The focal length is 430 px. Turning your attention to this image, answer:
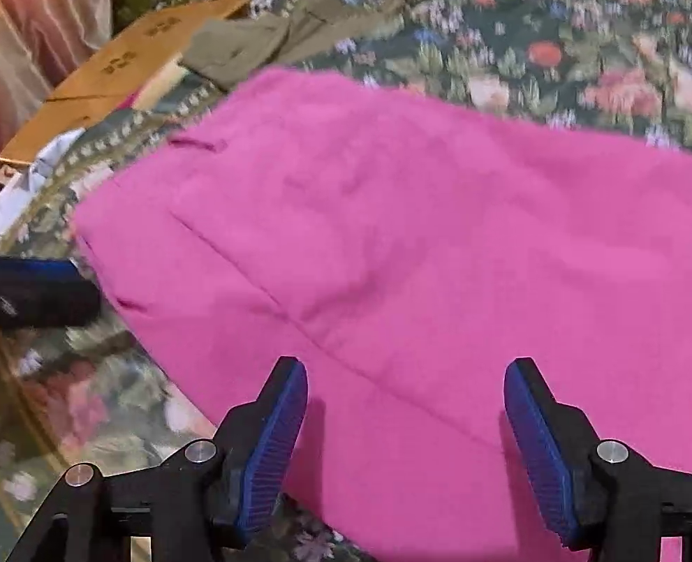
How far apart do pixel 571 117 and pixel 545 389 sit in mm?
239

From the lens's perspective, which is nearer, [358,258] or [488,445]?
[488,445]

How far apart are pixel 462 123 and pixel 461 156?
0.030 m

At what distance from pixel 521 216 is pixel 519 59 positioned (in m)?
0.184

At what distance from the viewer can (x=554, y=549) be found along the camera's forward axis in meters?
0.101

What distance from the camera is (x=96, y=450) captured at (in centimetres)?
12.7

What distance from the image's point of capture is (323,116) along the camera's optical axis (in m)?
0.246

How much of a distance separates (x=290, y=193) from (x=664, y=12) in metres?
0.442

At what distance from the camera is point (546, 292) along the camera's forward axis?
0.562ft

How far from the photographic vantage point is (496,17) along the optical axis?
1.030ft

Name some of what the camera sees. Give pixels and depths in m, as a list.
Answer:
- cardboard box (122, 73): 0.628 m

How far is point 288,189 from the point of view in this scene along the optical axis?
20.6 centimetres

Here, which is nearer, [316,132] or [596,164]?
[596,164]

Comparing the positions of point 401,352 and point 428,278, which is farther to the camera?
point 428,278

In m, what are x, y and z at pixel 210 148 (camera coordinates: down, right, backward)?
(-0.074, -0.079, -0.231)

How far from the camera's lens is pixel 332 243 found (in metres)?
0.185

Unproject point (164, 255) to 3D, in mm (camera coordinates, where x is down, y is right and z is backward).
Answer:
(-11, -81, -181)

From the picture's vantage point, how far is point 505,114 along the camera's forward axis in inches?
10.73
